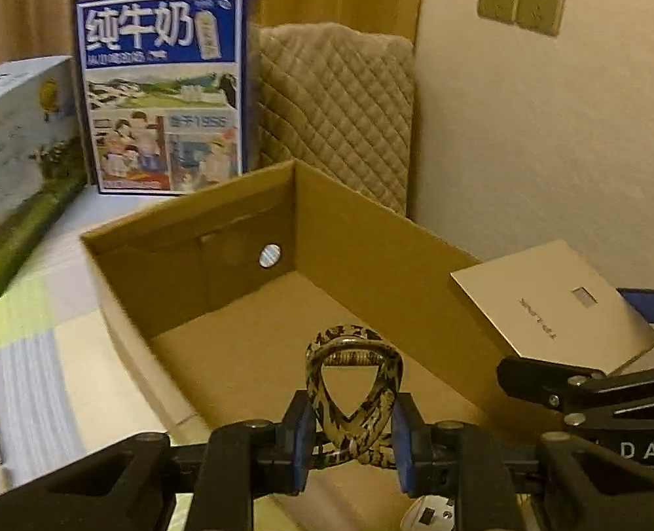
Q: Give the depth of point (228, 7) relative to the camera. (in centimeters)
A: Depth: 49.3 centimeters.
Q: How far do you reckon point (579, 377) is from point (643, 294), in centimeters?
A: approx 10.1 centimeters
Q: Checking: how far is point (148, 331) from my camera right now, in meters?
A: That's 0.421 meters.
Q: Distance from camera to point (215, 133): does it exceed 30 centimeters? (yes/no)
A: yes
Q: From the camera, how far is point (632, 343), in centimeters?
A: About 20.6 centimeters from the camera.
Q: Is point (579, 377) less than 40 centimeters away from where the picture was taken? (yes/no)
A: yes
